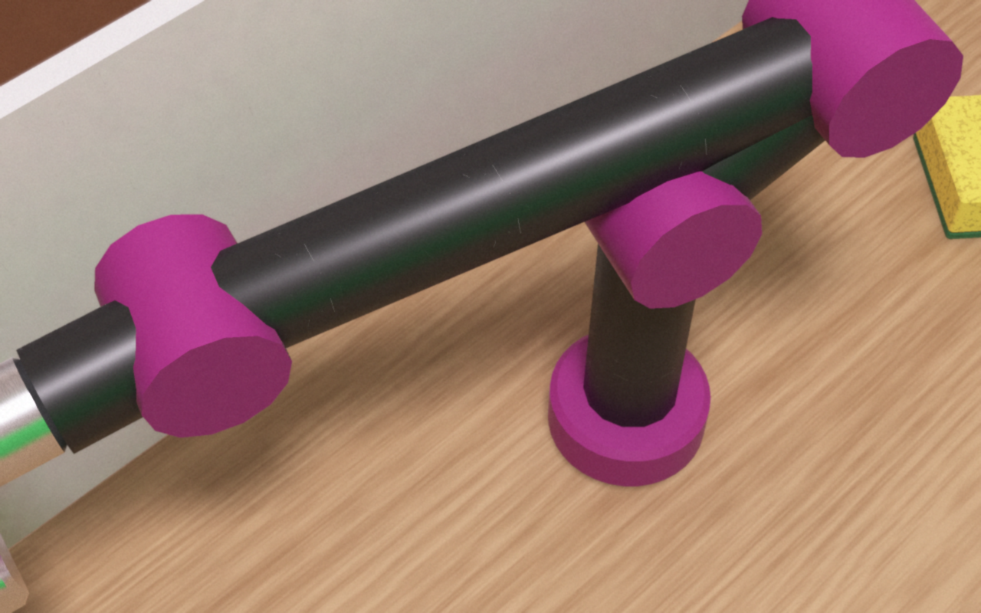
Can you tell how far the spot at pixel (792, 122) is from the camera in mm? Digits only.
641
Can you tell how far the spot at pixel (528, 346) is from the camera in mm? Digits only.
867
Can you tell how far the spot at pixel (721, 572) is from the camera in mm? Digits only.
781
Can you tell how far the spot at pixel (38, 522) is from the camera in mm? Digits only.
1029
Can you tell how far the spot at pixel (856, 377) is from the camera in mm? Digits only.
855
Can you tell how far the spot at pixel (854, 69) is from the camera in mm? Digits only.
614
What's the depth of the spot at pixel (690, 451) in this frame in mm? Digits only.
804
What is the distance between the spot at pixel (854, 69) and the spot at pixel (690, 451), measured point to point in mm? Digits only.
264
